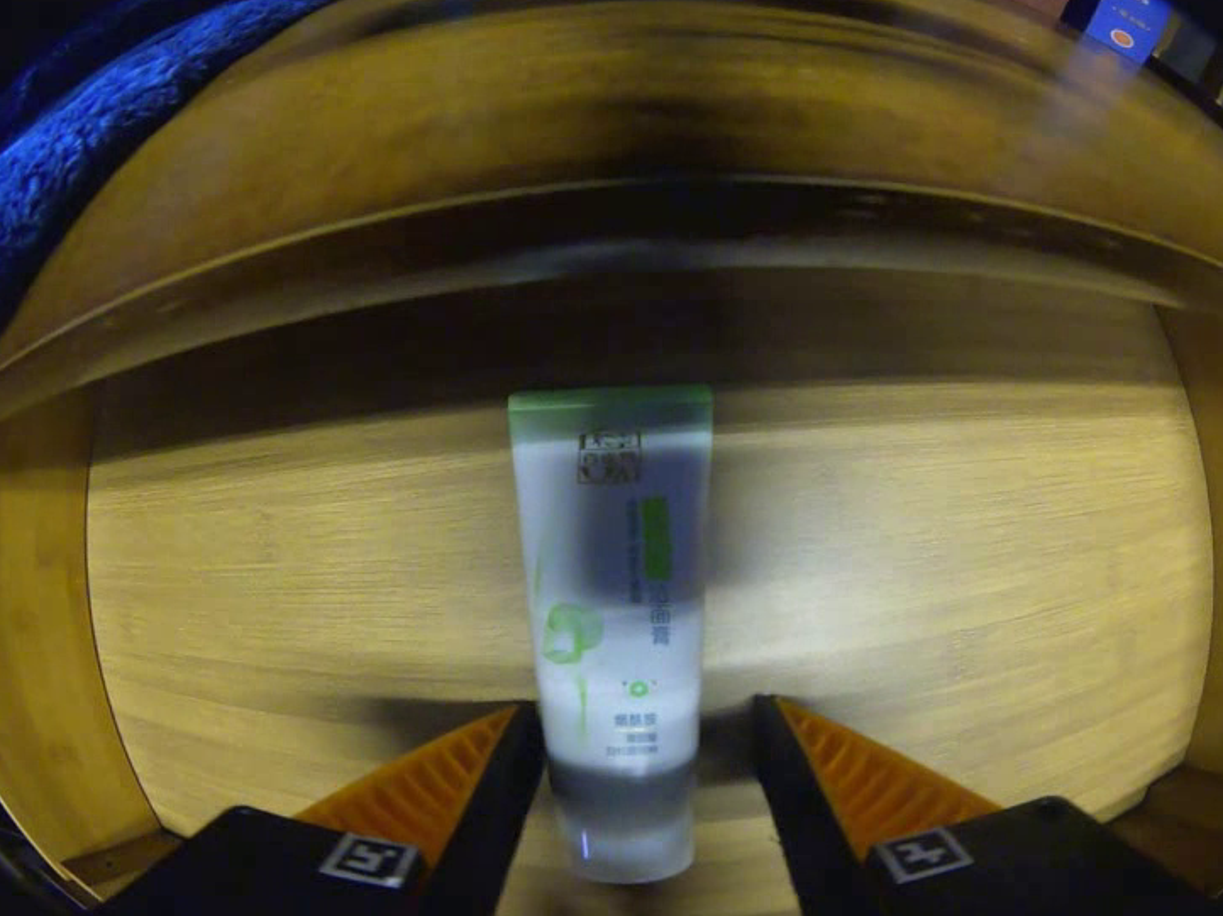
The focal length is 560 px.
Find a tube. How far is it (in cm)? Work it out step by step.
Position in the image: (617, 610)
Edge pixels: (534, 635), (702, 635)
Size in the image = 702 - 534 = 168 px
Actual size: about 3.4 cm
Depth = focal length * actual size / size in the image = 560 * 3.4 / 168 = 11.3 cm
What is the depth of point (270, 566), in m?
0.131
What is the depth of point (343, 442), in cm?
12.9
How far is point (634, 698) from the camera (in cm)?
10.7
